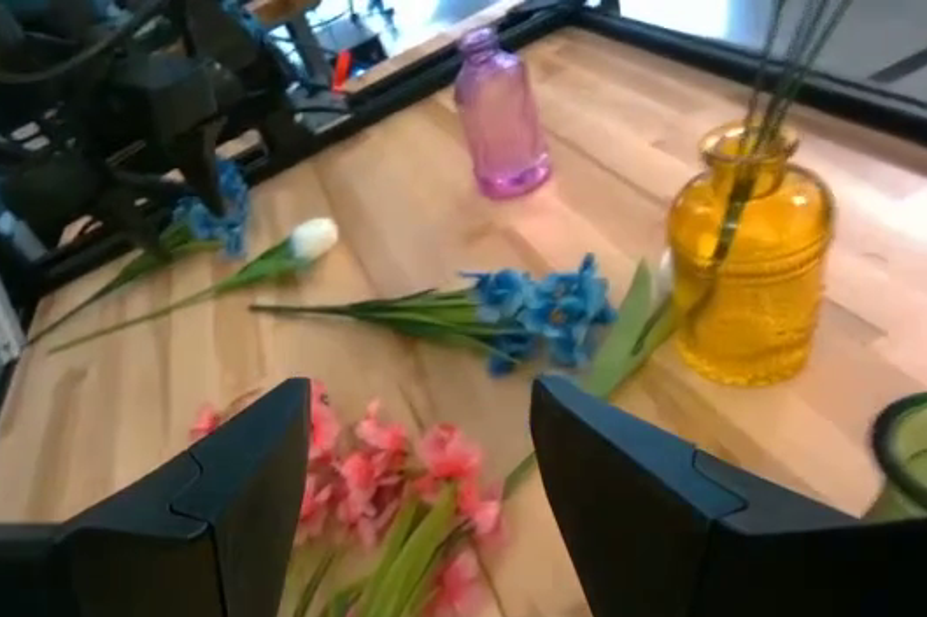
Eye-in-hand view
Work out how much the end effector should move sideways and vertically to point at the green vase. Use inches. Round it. 4 inches to the right / 1 inch down
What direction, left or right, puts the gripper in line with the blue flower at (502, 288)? right
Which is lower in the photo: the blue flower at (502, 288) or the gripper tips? the gripper tips
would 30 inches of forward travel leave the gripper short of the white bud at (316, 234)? nope
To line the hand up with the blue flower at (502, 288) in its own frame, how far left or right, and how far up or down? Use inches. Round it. 2 inches to the right, 2 inches down
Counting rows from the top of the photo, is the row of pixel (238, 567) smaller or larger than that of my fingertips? larger
